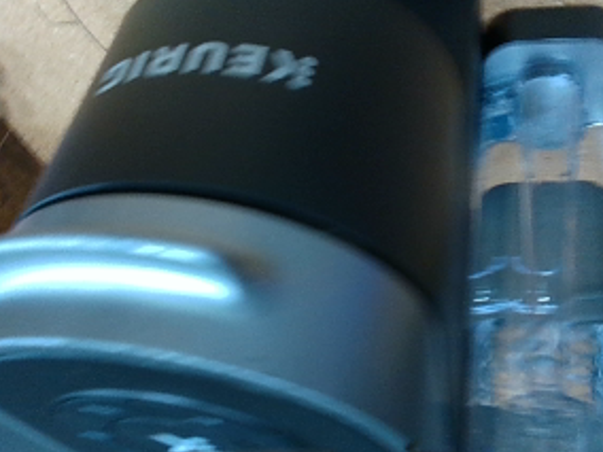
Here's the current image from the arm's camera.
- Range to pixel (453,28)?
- 307 mm.
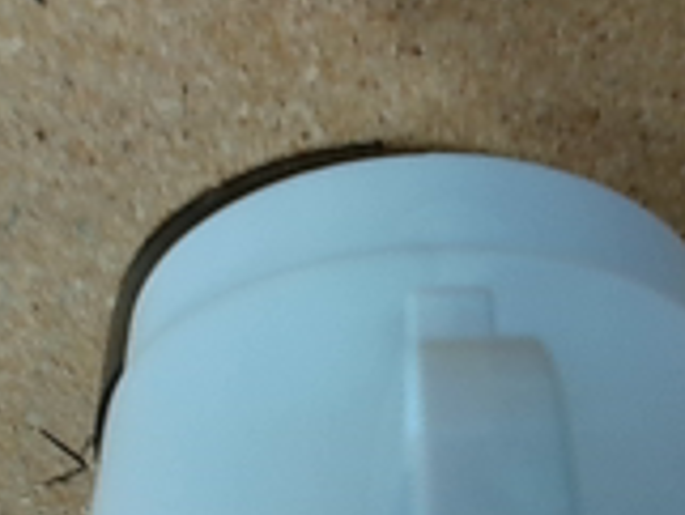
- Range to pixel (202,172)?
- 251 mm.
